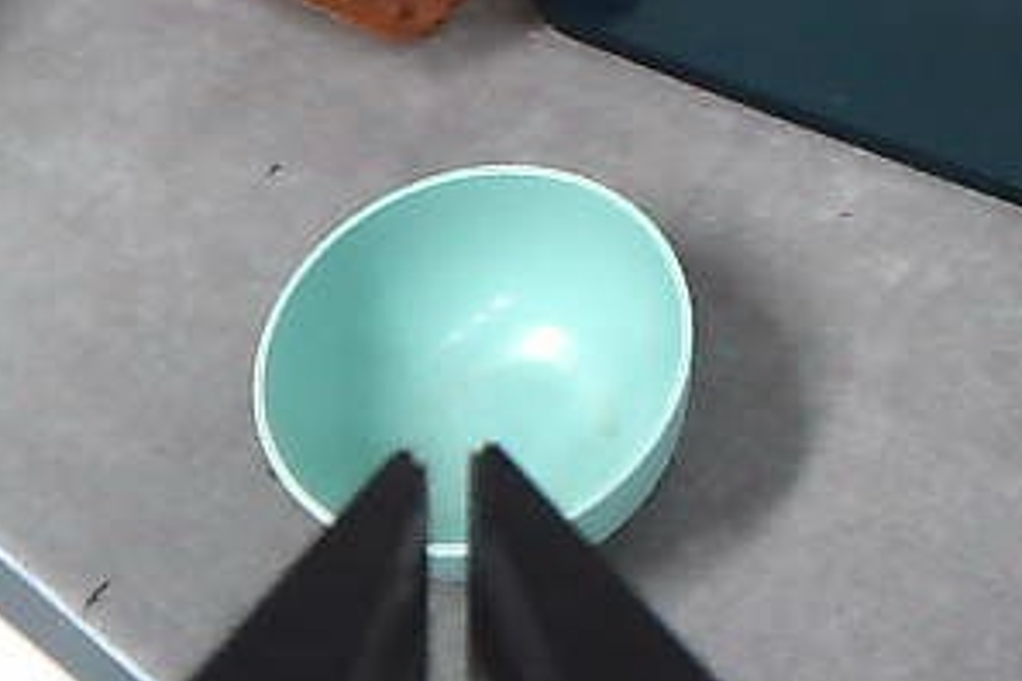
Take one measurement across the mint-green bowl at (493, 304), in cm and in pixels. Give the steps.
Actual size ~ 11.8 cm
Opposite edges: (256, 369), (689, 369)
Size in pixels = 689 - 256 = 433 px
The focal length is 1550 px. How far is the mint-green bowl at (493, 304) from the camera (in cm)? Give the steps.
Depth = focal length * actual size / size in pixels = 1550 * 11.8 / 433 = 42.2 cm
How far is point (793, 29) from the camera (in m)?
0.520
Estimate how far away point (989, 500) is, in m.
0.402
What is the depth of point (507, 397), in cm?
45.3
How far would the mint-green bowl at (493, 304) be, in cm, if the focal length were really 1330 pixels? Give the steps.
Depth = focal length * actual size / size in pixels = 1330 * 11.8 / 433 = 36.2 cm
